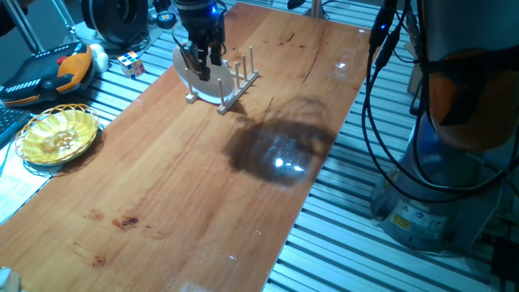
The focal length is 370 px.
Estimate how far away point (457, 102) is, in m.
0.478
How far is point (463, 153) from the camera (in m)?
0.506
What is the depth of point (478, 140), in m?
0.484
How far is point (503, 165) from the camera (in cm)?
50.9
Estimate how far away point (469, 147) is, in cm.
49.5
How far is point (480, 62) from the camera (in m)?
0.450
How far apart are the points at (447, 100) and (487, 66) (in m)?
0.061
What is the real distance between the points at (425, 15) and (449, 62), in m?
0.073
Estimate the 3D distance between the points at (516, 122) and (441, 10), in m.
0.169
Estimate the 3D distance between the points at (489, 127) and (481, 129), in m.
0.009
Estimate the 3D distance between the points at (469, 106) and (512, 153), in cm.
9.4
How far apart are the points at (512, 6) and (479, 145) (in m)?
0.170
